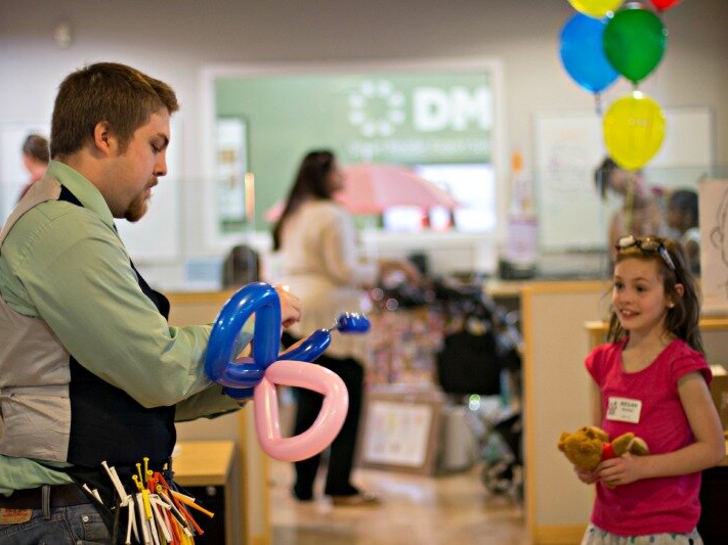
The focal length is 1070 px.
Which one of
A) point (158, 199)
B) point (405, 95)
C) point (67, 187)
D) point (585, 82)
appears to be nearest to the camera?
point (67, 187)

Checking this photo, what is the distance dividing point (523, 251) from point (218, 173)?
10.7 ft

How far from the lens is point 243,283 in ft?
12.8

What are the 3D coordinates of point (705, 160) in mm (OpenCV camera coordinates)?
(2465, -812, 7762)

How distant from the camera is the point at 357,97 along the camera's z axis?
796cm

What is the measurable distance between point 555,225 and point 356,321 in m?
2.70

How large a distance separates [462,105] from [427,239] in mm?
1023

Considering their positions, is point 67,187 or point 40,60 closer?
point 67,187

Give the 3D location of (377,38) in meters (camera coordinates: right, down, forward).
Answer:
(0.10, -1.69, 7.75)

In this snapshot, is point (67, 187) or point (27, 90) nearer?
point (67, 187)

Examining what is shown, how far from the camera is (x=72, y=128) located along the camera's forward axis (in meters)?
1.69

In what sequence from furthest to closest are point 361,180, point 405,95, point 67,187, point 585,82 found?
point 405,95 → point 361,180 → point 585,82 → point 67,187

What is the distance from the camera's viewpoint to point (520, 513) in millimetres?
4869

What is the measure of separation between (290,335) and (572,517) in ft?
4.71

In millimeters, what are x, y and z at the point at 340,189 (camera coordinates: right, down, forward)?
(-110, -388, 5023)

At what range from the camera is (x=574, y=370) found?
423 cm

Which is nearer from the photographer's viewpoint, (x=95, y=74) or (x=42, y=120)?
(x=95, y=74)

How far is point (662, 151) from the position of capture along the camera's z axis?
25.8 feet

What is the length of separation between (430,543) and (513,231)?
1698mm

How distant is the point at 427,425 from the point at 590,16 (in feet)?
7.53

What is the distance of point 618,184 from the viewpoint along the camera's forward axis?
390 centimetres

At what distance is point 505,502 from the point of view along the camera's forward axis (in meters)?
5.07

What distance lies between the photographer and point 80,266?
157 cm
